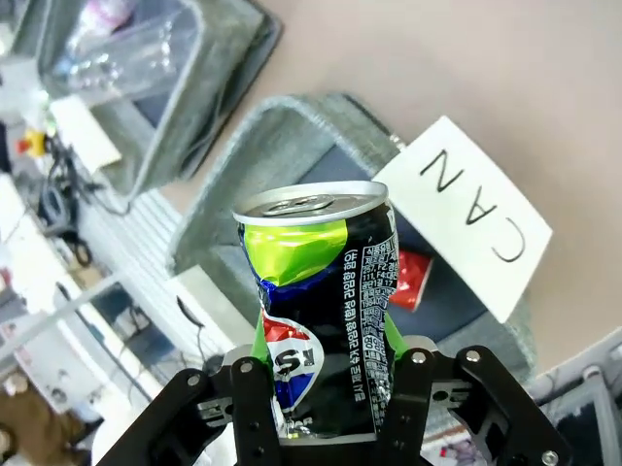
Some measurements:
**Question:** If I'm looking through this camera, how far away is the point at column 353, row 221?
**Answer:** 0.101 m.

**Question:** Using depth, how far is the black can at column 321, row 291 from the basket at column 278, row 145?
**Answer:** 0.175 m.

**Question:** In this picture, how far from the camera is the point at column 31, row 239?
**Answer:** 0.632 m.

